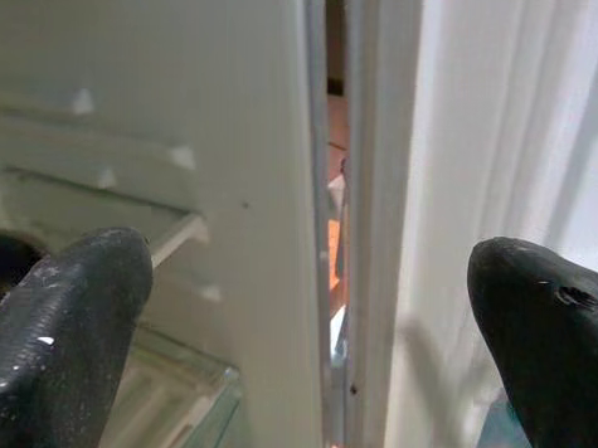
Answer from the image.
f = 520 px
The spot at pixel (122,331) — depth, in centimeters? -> The spot at pixel (122,331) sits about 8.6 cm away.
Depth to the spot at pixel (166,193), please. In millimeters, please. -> Looks like 377 mm.
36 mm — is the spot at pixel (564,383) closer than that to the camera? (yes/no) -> no
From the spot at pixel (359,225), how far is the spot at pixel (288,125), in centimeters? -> Estimated: 7.5 cm.
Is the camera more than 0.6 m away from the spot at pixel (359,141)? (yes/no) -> no
